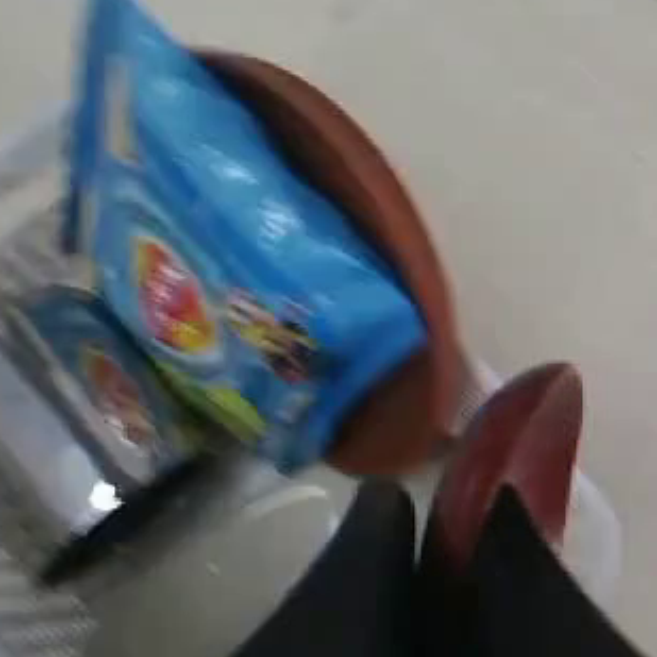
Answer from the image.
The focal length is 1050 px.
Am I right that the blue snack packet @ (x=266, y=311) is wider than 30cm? No
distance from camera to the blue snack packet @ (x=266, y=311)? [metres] 0.273
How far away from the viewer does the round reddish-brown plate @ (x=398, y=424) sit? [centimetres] 30.6
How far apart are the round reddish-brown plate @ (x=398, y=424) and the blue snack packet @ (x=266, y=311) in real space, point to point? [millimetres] 58
